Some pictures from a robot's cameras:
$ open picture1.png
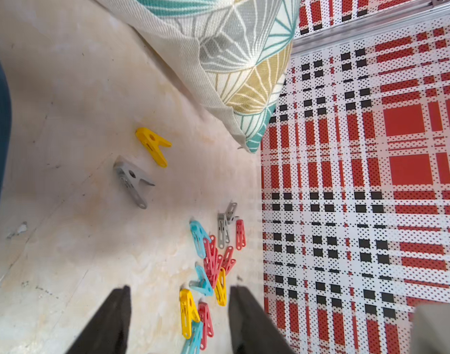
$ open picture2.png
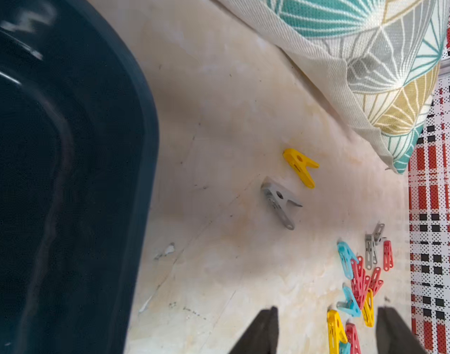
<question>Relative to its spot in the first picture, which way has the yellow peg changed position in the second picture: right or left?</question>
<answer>Right.</answer>
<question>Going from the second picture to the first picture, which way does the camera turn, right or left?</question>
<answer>Right.</answer>
